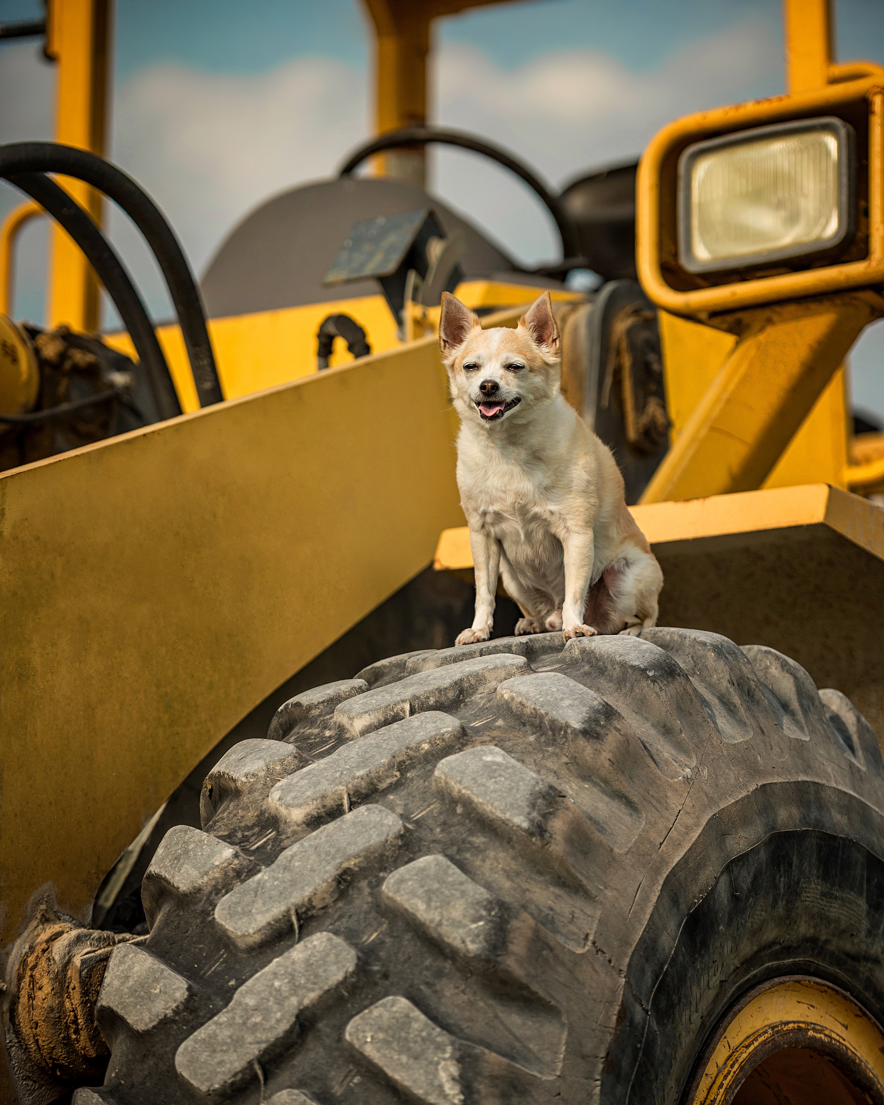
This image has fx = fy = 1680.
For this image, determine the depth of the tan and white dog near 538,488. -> 164.0 cm.
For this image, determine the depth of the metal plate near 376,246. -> 218.5 cm.
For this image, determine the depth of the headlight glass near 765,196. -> 180.7 cm.
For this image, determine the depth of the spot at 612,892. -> 128.2 cm.
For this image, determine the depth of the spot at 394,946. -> 124.4 cm.
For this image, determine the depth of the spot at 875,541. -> 171.2 cm.
